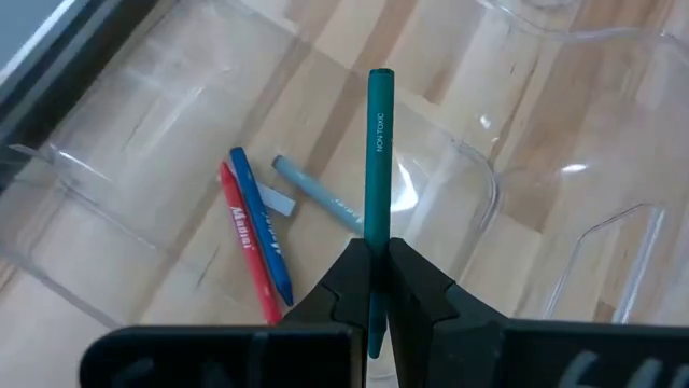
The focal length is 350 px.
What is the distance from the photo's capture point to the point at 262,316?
18.1cm

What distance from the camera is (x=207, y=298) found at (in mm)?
180

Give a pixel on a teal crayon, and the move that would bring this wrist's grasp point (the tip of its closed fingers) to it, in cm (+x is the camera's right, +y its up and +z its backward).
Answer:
(376, 162), offset (-0.2, 2.9, 1.0)

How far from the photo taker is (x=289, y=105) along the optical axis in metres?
0.205

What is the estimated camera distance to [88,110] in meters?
0.192

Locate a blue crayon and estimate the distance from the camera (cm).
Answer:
(264, 239), 18.2 cm

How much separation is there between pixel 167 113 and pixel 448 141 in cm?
16.5

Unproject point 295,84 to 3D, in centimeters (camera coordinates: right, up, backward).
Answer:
(-3.1, 6.7, -20.8)

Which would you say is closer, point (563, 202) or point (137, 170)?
point (137, 170)

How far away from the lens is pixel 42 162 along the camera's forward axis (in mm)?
184

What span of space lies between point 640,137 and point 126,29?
12.92 inches

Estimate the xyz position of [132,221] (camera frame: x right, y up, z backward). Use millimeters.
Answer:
(-113, -13, -183)

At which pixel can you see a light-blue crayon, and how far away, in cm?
(319, 194), 19.5 cm

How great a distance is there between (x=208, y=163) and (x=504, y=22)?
21.3 centimetres

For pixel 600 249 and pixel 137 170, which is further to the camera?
pixel 600 249

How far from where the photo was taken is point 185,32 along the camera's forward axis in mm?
207

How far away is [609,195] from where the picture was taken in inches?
8.55

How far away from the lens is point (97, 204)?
0.183 m

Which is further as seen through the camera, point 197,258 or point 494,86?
point 494,86

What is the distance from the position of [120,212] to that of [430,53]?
20.4 cm
